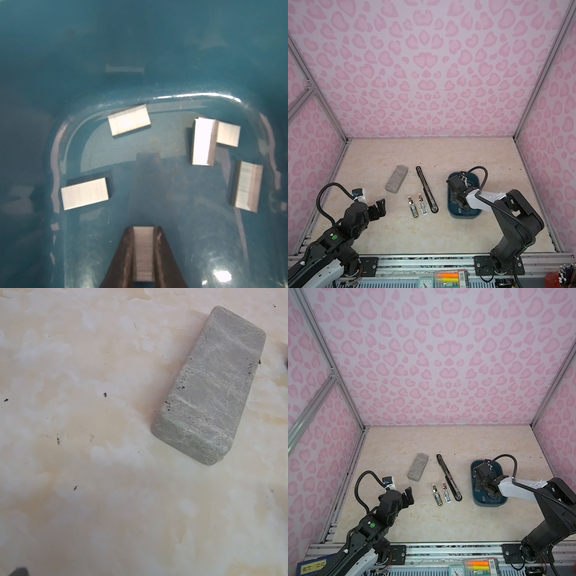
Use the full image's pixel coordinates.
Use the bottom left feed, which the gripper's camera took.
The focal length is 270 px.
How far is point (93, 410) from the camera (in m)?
0.24
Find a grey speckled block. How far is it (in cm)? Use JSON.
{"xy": [209, 385], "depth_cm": 23.9}
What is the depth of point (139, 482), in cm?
22.0
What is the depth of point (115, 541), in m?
0.20
